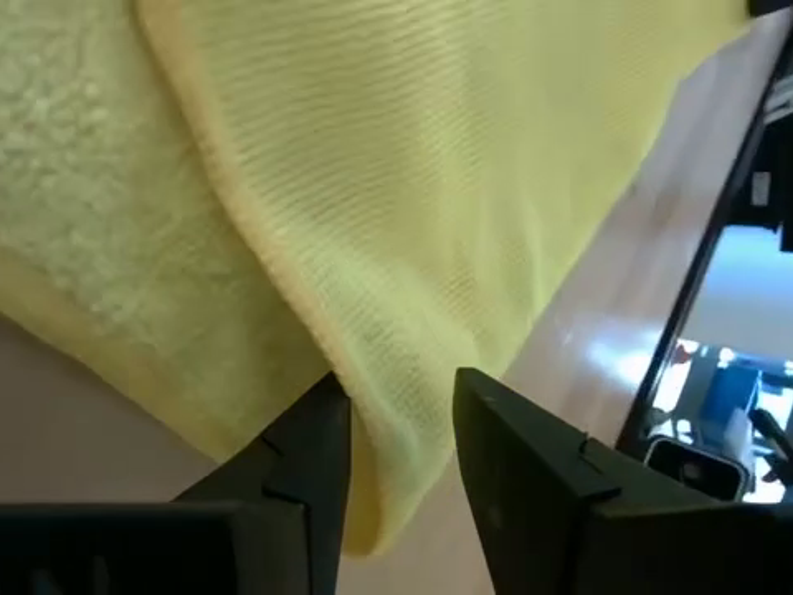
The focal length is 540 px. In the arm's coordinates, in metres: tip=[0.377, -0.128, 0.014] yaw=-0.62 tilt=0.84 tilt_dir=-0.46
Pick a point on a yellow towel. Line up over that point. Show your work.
Yellow towel: pixel (172, 167)
Going straight down, the gripper lands at: (394, 396)
Offset right in the image ≈ -0.041 m
Offset up in the image ≈ 0.046 m
Image right, in the arm's axes = (cos(yaw), sin(yaw)) = (cos(-0.62), sin(-0.62)) = (0.814, -0.581)
Image up, in the arm's axes = (-sin(yaw), cos(yaw)) = (0.581, 0.814)
Move = offset right · image right + offset up · image up = -0.041 · (0.814, -0.581) + 0.046 · (0.581, 0.814) = (-0.007, 0.061) m
Target = tip + move = (0.377, -0.128) + (-0.007, 0.061) = (0.370, -0.067) m
Distance to move = √((-0.007)² + 0.061²) = 0.061 m
Lined up already (within 0.02 m)? 0.061 ≥ 0.02, so no
